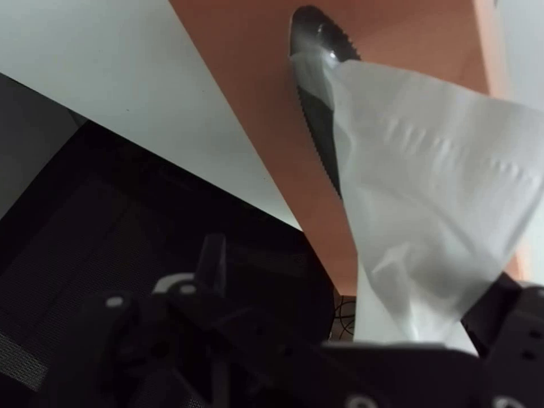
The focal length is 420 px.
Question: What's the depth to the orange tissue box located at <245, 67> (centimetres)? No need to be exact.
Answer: The orange tissue box located at <245, 67> is at a depth of 19 cm.

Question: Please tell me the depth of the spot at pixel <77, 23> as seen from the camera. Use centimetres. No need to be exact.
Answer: In this image, the depth of the spot at pixel <77, 23> is roughly 36 cm.

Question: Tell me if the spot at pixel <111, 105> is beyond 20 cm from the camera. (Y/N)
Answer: Y

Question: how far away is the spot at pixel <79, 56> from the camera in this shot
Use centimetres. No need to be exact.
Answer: The spot at pixel <79, 56> is at a depth of 39 cm.

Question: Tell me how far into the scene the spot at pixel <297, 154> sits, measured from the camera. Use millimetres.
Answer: From the lens, the spot at pixel <297, 154> is about 219 mm away.

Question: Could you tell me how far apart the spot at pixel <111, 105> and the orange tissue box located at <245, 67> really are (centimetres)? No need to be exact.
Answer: A string stretched from the spot at pixel <111, 105> to the orange tissue box located at <245, 67> would measure 28 cm.

